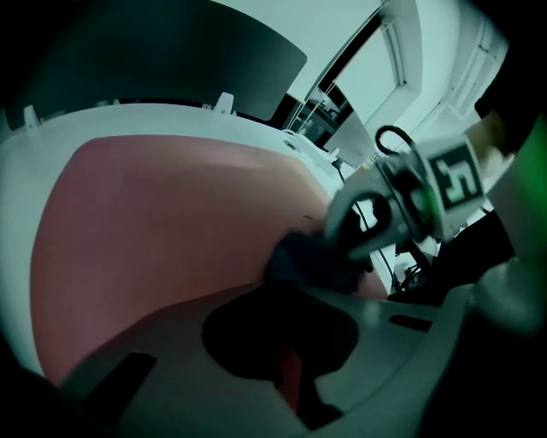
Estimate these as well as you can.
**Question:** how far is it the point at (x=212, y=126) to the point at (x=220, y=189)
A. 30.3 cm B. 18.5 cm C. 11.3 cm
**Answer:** B. 18.5 cm

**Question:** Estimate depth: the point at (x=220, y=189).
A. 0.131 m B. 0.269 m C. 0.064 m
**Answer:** A. 0.131 m

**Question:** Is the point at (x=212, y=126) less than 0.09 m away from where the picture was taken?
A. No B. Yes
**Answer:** A. No

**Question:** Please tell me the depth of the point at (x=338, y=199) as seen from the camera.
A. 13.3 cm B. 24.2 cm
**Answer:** A. 13.3 cm

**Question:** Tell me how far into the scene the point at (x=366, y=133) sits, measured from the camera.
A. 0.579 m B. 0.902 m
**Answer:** A. 0.579 m

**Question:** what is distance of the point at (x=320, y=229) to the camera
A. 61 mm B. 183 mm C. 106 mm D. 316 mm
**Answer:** B. 183 mm

